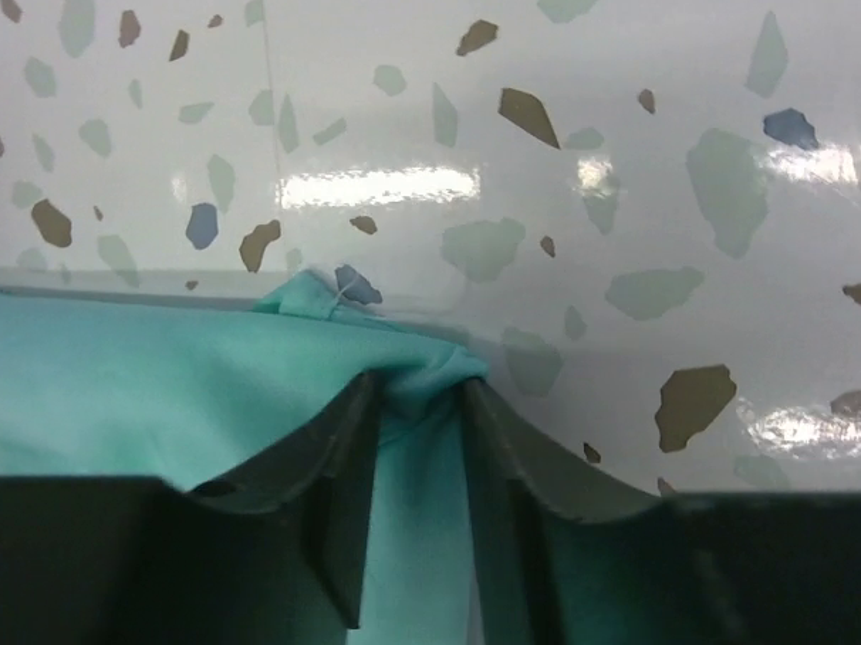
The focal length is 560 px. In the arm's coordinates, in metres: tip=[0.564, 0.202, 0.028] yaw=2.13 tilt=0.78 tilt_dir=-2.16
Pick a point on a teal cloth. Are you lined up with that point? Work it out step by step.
Teal cloth: at (76, 387)
Spot straight below the gripper: (418, 385)
Offset right in the image ≈ -0.116 m
Offset up in the image ≈ -0.010 m
Image right, in the arm's axes = (cos(yaw), sin(yaw)) = (cos(2.13), sin(2.13)) = (-0.531, 0.848)
Image up, in the arm's axes = (-sin(yaw), cos(yaw)) = (-0.848, -0.531)
Move = offset right × image right + offset up × image up = -0.116 × (-0.531, 0.848) + (-0.010) × (-0.848, -0.531) = (0.070, -0.093) m
Goal = tip + move = (0.564, 0.202) + (0.070, -0.093) = (0.634, 0.109) m
Length of the move = √(0.070² + (-0.093)²) = 0.116 m
Lined up (within 0.02 m)? 0.116 ≥ 0.02, so no
